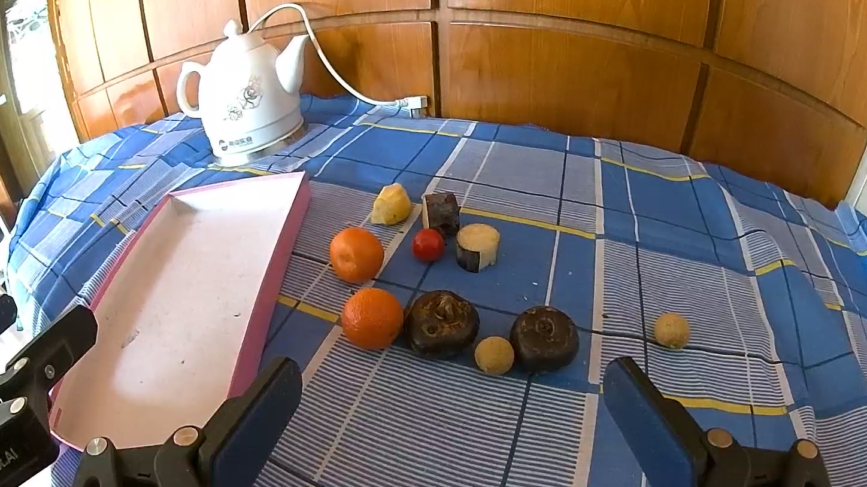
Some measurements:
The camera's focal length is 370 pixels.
**If columns are counted from the image's right edge, is the white ceramic kettle at column 248, row 107's column number minus the red cherry tomato at column 427, row 243's positive or negative?**
positive

**Towing the white ceramic kettle at column 248, row 107 and the small tan ball at column 494, row 353 away from the lens together, is the white ceramic kettle at column 248, row 107 the trailing one?**
no

**Sorting items by how far they are from the camera, farthest first, does the white ceramic kettle at column 248, row 107 come after the small tan ball at column 494, row 353?**
no

**Seen from behind a backlit sign showing this photo, does the white ceramic kettle at column 248, row 107 appear to the right or left of the red cherry tomato at column 427, row 243?**
right

**Would the horizontal pixel coordinate of the centre be smaller than that of the shallow pink-rimmed tray at column 184, row 305?**
no

